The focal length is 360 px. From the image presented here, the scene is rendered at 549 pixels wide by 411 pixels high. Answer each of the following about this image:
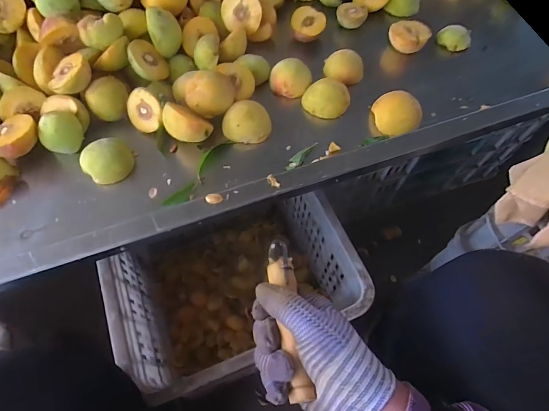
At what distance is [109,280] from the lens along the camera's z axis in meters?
0.514

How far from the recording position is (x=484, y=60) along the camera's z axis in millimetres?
592

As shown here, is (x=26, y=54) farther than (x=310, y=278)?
No

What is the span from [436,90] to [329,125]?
30.4cm

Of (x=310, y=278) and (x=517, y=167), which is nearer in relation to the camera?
(x=517, y=167)

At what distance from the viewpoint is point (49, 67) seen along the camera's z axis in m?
0.476

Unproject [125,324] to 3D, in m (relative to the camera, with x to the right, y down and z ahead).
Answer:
(-0.209, 0.167, 0.499)

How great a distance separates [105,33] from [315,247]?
47.8 cm

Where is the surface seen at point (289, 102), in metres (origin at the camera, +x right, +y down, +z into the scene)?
(0.023, -0.154, 0.528)

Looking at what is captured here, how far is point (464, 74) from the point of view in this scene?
2.070 ft

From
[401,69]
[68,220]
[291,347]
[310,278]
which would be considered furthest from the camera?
[310,278]

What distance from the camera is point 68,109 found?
458mm

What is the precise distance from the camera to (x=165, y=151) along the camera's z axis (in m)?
0.477

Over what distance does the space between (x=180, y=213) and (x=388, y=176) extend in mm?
508

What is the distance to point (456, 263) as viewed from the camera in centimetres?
44.7

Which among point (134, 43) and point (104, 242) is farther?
point (134, 43)

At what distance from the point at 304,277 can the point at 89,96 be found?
0.525 m

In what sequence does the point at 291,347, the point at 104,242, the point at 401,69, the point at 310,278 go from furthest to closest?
the point at 310,278 > the point at 401,69 > the point at 104,242 > the point at 291,347

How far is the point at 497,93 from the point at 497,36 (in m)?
0.093

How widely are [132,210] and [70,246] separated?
0.087 meters

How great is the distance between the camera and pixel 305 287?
742 millimetres

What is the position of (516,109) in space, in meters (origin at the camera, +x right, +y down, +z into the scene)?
(0.308, -0.122, 0.453)

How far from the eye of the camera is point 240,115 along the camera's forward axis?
0.465 meters
